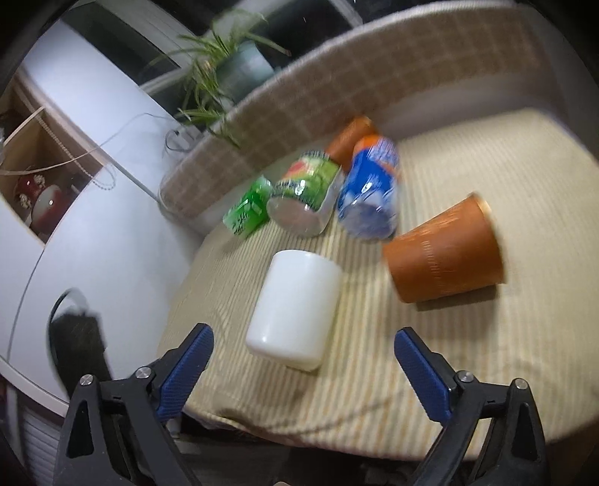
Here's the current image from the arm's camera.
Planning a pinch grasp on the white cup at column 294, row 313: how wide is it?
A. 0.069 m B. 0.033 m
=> A. 0.069 m
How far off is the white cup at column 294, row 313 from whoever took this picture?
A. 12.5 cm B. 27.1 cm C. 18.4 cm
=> C. 18.4 cm
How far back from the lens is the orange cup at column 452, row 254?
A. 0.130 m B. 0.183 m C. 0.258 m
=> A. 0.130 m
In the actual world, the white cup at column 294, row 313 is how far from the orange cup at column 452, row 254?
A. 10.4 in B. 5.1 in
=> B. 5.1 in
